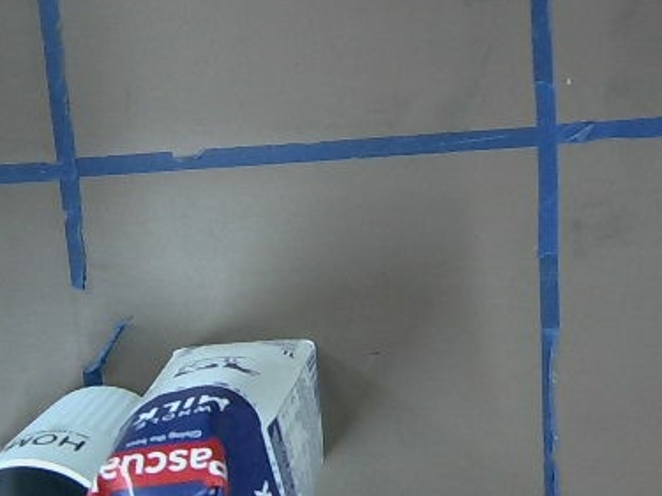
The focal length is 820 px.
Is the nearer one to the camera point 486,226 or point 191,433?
point 191,433

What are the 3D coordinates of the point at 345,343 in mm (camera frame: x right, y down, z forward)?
(8, 50, 436)

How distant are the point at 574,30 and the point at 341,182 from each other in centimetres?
13.8

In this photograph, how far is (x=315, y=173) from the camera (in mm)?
418

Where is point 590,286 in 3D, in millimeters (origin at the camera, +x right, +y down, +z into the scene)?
(135, 20, 421)

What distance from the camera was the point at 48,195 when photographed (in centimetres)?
43.0

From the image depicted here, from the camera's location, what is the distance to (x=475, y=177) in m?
0.41

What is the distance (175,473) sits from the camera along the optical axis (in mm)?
275

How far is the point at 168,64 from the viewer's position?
412 mm

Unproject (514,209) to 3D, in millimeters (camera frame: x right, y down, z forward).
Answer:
(94, -20, 415)

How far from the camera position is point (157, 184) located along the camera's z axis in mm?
425

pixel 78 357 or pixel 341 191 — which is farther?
pixel 78 357

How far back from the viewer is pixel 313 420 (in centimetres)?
41.6

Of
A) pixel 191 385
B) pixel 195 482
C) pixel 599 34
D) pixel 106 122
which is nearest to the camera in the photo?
pixel 195 482

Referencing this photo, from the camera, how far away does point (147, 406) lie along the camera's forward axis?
322mm

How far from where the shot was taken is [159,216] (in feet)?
1.41

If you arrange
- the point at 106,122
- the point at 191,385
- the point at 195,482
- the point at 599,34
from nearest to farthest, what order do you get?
the point at 195,482 → the point at 191,385 → the point at 599,34 → the point at 106,122

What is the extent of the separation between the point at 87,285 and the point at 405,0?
219 mm

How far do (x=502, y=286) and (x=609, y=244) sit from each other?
59mm

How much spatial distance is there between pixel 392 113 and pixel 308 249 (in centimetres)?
8.2

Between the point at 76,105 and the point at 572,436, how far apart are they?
1.021ft

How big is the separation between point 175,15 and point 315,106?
8.2cm

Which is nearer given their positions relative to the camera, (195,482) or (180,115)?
(195,482)
